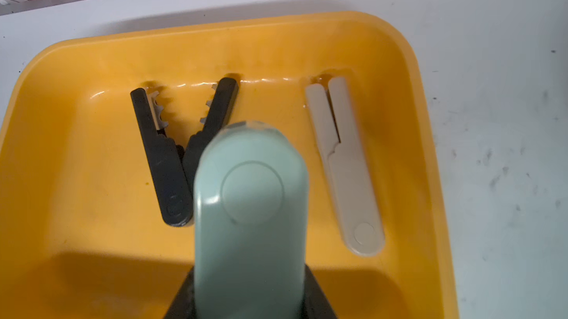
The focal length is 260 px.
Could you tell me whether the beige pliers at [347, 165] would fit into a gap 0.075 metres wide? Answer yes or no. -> Yes
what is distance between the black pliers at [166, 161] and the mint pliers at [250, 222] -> 0.189 metres
